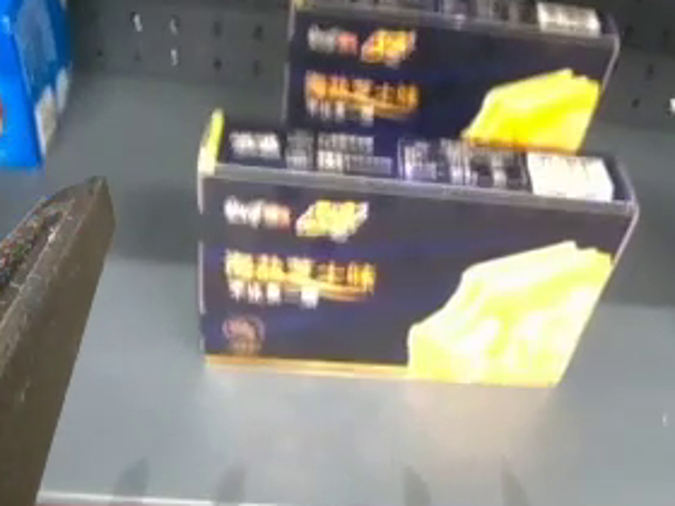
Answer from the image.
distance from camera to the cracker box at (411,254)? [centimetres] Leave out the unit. 29.9
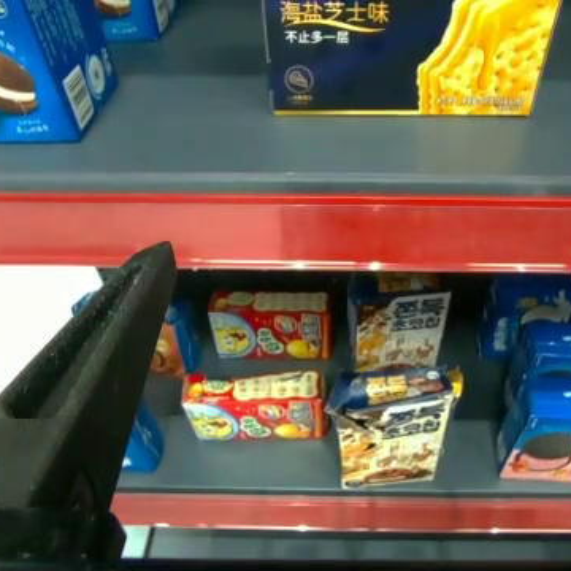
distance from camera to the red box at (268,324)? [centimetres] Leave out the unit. 62.2
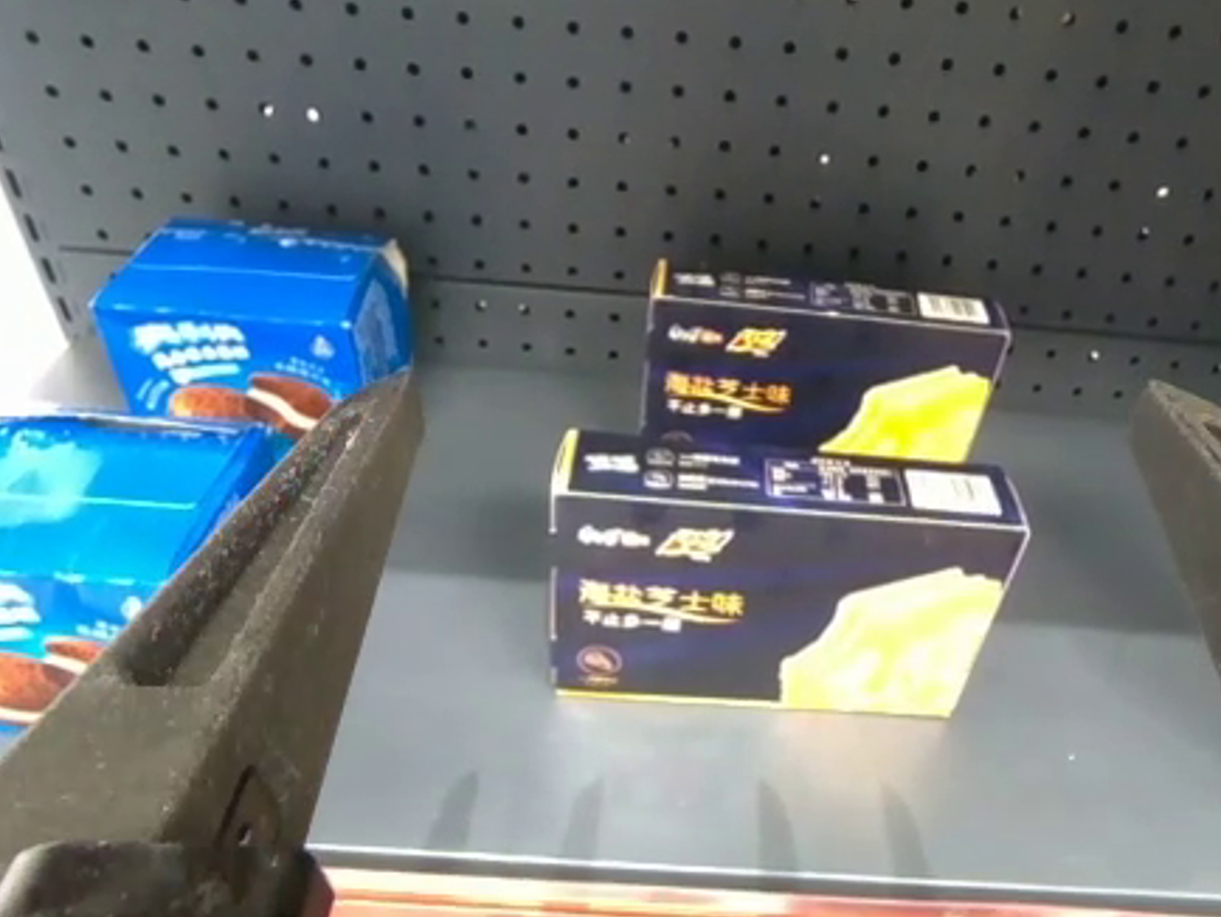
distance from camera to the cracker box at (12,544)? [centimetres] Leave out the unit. 27.6
